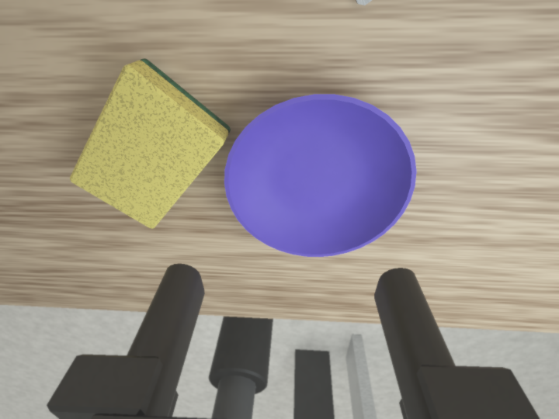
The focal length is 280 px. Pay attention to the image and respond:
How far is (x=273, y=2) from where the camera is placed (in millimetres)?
162

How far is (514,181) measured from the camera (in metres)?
0.22

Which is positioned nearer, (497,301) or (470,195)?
(470,195)

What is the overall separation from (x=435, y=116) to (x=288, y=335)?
1703mm

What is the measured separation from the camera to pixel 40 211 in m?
0.27

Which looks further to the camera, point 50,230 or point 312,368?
point 312,368

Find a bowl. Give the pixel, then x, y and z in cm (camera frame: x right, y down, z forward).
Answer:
[320, 175], at (3.2, -2.7, 22.3)

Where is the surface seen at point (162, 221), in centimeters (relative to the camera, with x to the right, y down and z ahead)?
(-11.0, 1.1, 26.8)

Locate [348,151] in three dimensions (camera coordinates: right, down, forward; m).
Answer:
(0.051, -0.043, 0.210)

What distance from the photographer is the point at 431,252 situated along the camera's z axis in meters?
0.27

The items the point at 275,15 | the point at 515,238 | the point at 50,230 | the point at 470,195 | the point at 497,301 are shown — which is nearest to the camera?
the point at 275,15

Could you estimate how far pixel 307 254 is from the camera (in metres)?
0.24

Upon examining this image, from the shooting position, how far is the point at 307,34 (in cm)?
17.1

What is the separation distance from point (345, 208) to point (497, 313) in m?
0.24

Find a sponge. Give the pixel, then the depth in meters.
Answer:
(147, 144), 0.193 meters

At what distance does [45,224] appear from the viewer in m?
0.28

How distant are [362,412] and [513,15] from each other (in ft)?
5.31

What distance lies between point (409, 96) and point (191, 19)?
0.14m

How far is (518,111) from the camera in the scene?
0.19 meters
